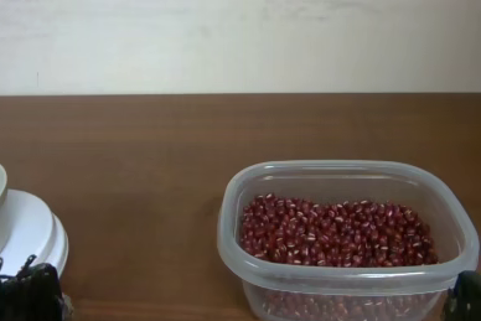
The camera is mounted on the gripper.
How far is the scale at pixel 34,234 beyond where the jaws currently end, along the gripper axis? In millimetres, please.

171 mm.

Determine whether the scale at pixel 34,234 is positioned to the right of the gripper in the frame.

No.

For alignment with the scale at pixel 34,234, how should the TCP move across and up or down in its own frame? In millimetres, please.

Left: 171 mm and down: 118 mm.

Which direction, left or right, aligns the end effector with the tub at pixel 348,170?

Right.

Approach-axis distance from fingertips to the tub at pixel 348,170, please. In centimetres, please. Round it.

20 cm.

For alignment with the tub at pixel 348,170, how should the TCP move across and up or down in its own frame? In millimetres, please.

Right: 68 mm and down: 80 mm.

